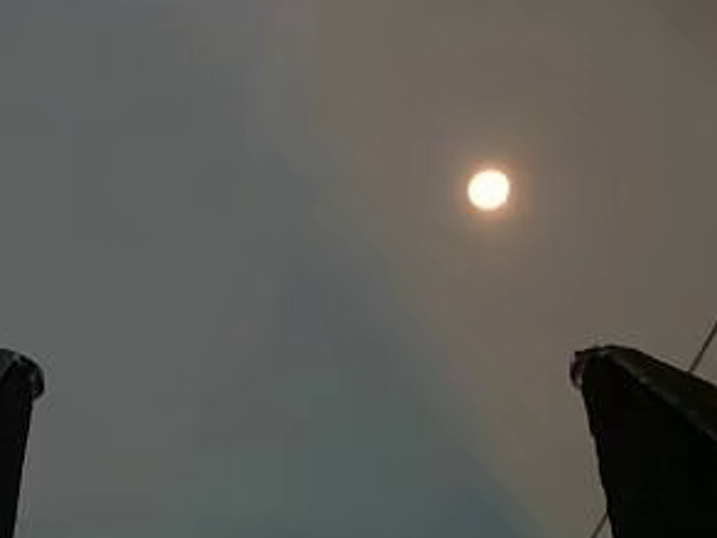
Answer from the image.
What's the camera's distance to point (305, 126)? 25.1 in.
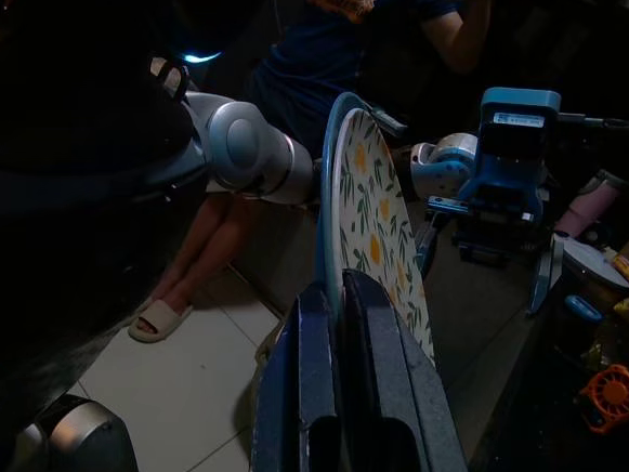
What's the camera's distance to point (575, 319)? 33.2 in.
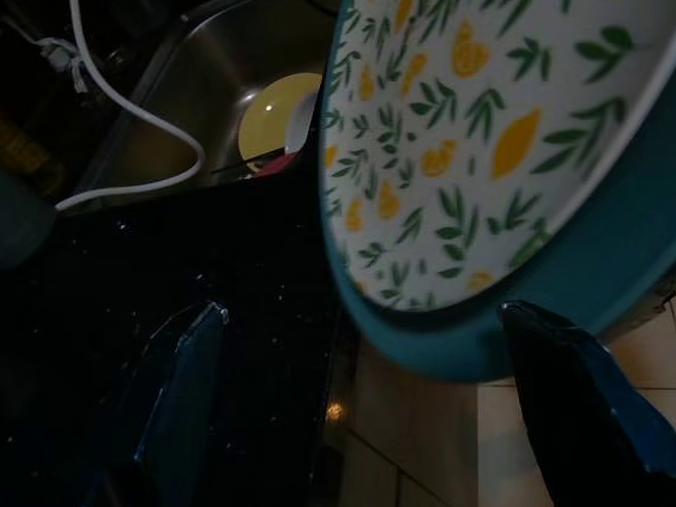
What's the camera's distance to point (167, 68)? 33.2 in.
